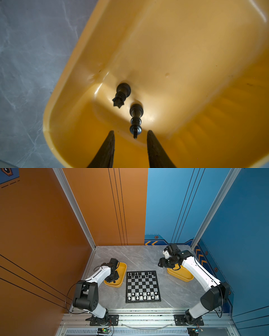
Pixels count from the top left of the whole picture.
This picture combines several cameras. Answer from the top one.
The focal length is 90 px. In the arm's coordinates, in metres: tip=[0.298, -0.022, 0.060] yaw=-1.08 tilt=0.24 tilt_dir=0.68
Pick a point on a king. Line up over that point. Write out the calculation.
King: at (135, 116)
Going straight down, the gripper lands at: (130, 129)
Offset right in the image ~ 0.006 m
Offset up in the image ~ 0.006 m
Image right, in the arm's axes = (cos(yaw), sin(yaw)) = (cos(-1.08), sin(-1.08)) = (0.471, -0.882)
Image up, in the arm's axes = (-sin(yaw), cos(yaw)) = (0.882, 0.471)
Move = offset right * image right + offset up * image up = 0.006 * (0.471, -0.882) + 0.006 * (0.882, 0.471) = (0.008, -0.002) m
Target = tip + move = (0.298, -0.022) + (0.008, -0.002) = (0.306, -0.024) m
Length of the move = sqrt(0.008**2 + (-0.002)**2) = 0.008 m
Lined up before moving (within 0.02 m)? 0.008 < 0.02, so yes
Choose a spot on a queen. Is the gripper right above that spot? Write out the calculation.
Queen: at (121, 94)
Going straight down, the gripper lands at: (130, 129)
Offset right in the image ~ -0.011 m
Offset up in the image ~ 0.034 m
Image right, in the arm's axes = (cos(yaw), sin(yaw)) = (cos(-1.08), sin(-1.08)) = (0.471, -0.882)
Image up, in the arm's axes = (-sin(yaw), cos(yaw)) = (0.882, 0.471)
Move = offset right * image right + offset up * image up = -0.011 * (0.471, -0.882) + 0.034 * (0.882, 0.471) = (0.025, 0.026) m
Target = tip + move = (0.298, -0.022) + (0.025, 0.026) = (0.323, 0.004) m
Length of the move = sqrt(0.025**2 + 0.026**2) = 0.036 m
Lined up (within 0.02 m)? 0.036 >= 0.02, so no
